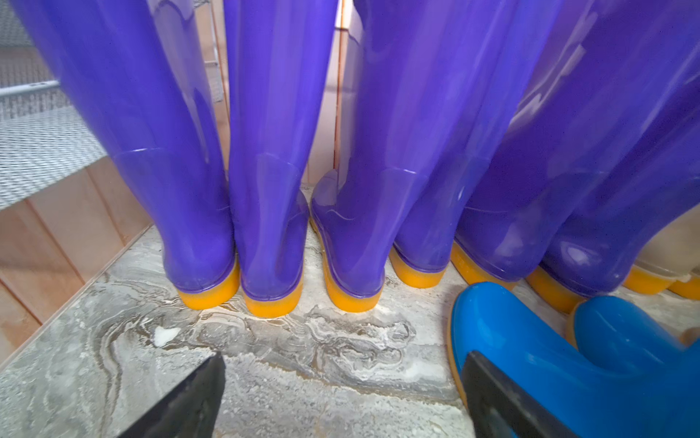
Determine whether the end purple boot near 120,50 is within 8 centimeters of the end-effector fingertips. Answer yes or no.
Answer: no
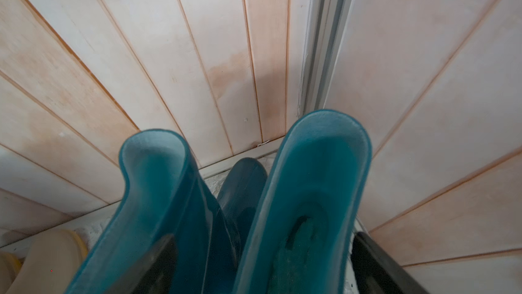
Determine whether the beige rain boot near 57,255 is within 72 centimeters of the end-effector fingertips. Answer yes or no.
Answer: yes
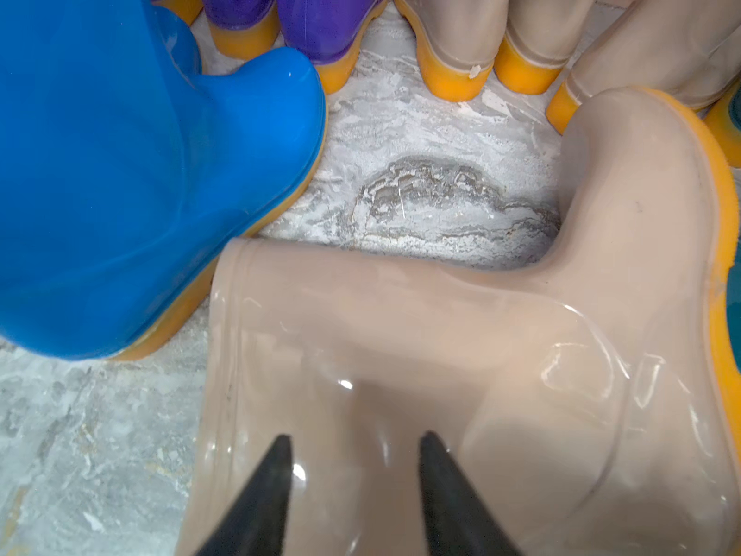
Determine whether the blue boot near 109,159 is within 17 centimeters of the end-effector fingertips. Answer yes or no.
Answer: yes
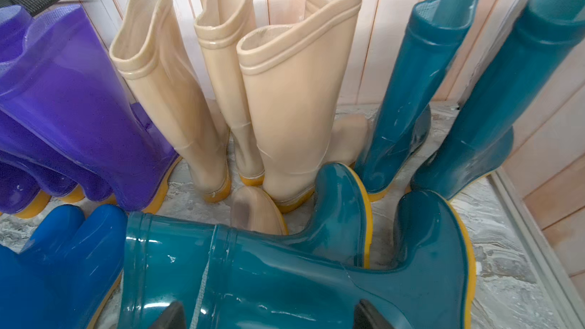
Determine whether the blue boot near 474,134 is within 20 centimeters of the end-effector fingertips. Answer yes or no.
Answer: no
